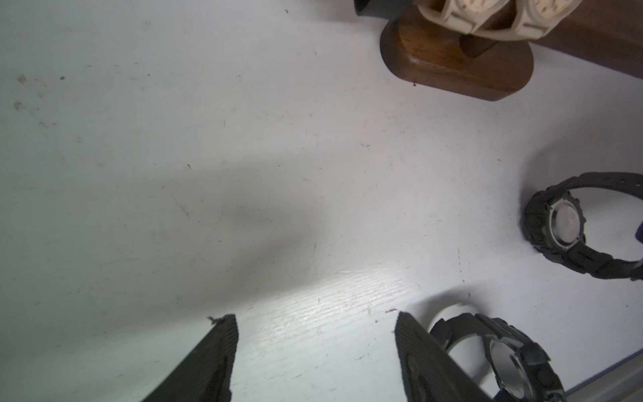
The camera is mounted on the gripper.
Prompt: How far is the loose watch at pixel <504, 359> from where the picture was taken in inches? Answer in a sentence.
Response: From the viewpoint of this photo, the loose watch at pixel <504, 359> is 6.3 inches away.

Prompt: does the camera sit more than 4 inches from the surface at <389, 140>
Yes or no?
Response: Yes.

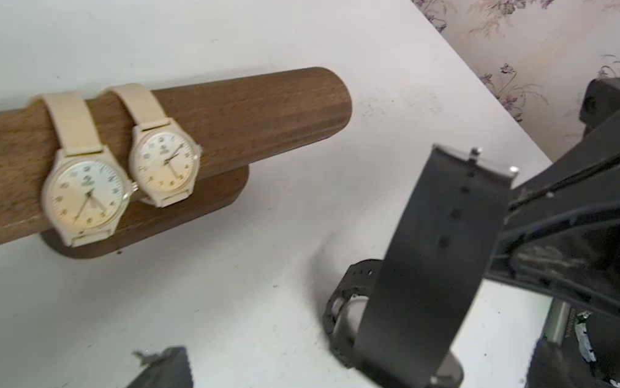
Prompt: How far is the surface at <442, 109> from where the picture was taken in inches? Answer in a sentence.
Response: From the viewpoint of this photo, the surface at <442, 109> is 20.5 inches away.

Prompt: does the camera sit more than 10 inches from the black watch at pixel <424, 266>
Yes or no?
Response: No.

